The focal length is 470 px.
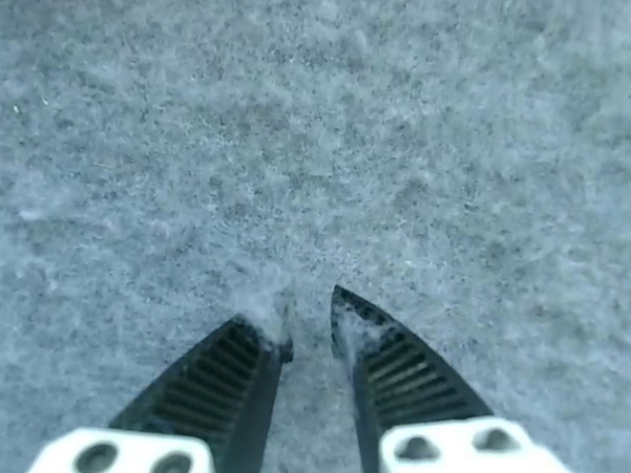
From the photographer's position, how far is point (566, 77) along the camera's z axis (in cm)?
13.4

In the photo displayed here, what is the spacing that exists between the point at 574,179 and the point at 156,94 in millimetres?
120

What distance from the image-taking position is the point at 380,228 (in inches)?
5.24

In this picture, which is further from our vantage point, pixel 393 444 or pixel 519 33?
pixel 519 33

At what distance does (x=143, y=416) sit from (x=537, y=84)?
0.422ft

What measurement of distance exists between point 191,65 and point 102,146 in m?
0.034

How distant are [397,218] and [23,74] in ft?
0.378

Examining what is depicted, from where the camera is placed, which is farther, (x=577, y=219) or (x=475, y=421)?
(x=577, y=219)

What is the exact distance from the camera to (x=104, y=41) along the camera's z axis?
136mm

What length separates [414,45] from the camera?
0.135m

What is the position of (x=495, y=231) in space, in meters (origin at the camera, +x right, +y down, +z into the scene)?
(0.050, -0.001, 0.132)

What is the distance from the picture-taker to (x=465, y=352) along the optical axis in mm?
131

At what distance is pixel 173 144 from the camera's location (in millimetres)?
135

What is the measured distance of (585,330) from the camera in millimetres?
131

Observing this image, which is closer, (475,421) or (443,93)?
(475,421)

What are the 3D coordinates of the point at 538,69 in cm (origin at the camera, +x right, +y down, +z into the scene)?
(6.3, -4.7, 13.4)

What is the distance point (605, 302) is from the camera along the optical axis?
0.131 metres

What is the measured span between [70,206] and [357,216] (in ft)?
0.267

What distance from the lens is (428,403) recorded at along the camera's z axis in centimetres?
8.7

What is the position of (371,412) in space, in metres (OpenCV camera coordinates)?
(0.010, 0.032, 0.088)

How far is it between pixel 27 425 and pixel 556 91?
0.175m
